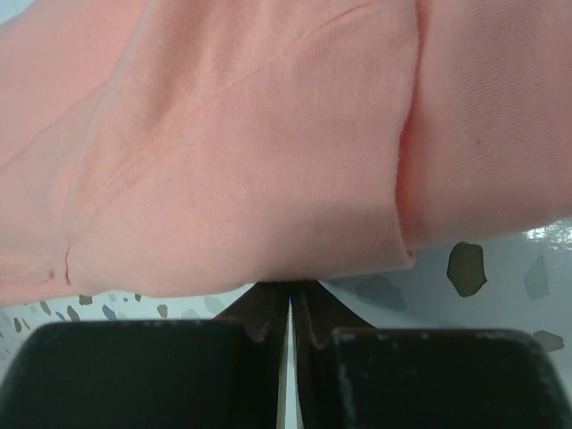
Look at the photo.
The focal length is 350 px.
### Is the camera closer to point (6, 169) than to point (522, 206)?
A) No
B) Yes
A)

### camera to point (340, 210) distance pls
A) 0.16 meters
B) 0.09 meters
B)

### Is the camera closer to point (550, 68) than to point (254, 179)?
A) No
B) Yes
B)

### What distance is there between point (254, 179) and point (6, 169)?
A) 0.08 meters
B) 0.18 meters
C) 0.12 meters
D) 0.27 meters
B)

